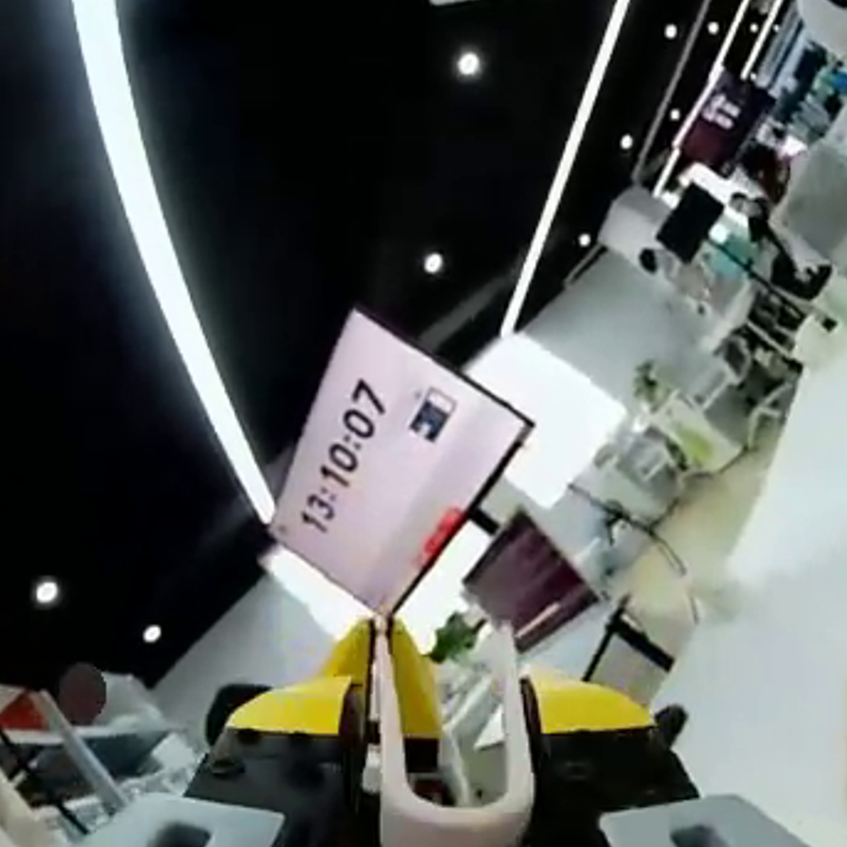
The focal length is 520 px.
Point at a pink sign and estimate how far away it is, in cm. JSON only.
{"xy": [401, 440], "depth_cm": 88.6}
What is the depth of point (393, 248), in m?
3.116
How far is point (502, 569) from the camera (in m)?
0.999
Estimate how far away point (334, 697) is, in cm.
8.5
